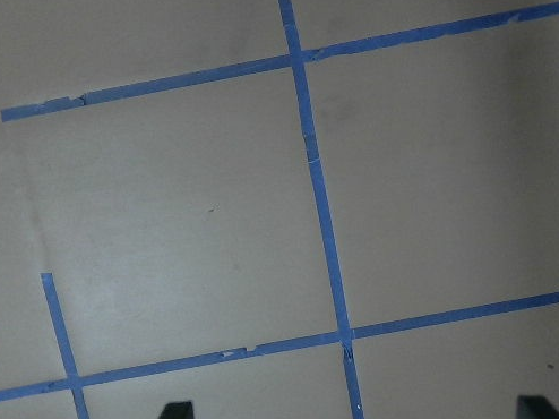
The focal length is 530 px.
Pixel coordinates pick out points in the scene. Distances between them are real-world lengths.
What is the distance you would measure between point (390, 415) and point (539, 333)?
0.151 m

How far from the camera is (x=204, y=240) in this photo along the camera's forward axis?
1.498ft

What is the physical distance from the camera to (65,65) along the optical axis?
1.453 ft

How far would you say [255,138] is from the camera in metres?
0.442

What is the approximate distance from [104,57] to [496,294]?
0.386m

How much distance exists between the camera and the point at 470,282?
448 millimetres

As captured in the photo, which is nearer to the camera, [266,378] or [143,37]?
[143,37]

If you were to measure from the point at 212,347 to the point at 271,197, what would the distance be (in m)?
0.144

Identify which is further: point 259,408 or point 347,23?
point 259,408

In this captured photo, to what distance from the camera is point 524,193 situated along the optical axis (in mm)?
434

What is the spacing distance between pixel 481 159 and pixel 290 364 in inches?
9.58

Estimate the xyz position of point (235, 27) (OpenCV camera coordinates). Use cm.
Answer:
(-3.5, -14.6, 43.0)

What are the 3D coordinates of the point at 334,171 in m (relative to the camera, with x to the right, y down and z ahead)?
(0.046, -0.032, 0.441)

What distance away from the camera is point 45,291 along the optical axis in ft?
1.545

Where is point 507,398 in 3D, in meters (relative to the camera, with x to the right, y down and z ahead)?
(0.206, 0.170, 0.461)

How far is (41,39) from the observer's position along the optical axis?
441 mm

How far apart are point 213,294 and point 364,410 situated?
0.567ft

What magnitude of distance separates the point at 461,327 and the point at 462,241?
0.255 feet

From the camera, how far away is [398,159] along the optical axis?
17.19 inches

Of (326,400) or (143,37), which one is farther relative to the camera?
(326,400)

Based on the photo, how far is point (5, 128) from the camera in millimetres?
453
